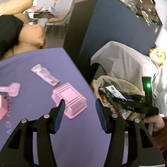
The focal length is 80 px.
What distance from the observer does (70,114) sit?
0.165 meters

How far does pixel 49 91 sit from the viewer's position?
0.209m

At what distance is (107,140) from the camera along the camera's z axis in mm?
155

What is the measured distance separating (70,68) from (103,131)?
0.795ft

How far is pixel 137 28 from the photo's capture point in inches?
14.97

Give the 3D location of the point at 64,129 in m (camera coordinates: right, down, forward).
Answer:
(-0.042, 0.105, 0.153)

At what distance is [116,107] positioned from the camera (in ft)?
0.868

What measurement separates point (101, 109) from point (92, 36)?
398 millimetres

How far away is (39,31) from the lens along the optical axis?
351 mm

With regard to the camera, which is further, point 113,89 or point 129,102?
point 113,89

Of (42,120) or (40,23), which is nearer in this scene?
(42,120)

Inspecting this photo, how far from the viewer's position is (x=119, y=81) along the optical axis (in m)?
0.349

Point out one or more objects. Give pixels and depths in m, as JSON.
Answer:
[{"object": "pink wrapper", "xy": [45, 75], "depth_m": 0.228}, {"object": "purple table", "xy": [26, 105], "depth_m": 0.160}, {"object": "bin", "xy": [123, 82], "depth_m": 0.341}, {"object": "pink ribbed basket", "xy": [70, 101], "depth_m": 0.166}, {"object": "carton", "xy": [114, 90], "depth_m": 0.301}, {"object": "dark blue panel", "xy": [113, 32], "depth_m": 0.375}]

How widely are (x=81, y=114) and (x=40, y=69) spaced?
0.190 metres

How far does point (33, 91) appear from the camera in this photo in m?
0.191

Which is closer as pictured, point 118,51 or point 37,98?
point 37,98

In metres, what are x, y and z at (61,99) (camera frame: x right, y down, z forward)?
(-0.032, 0.024, 0.111)

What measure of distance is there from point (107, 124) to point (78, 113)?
120 mm
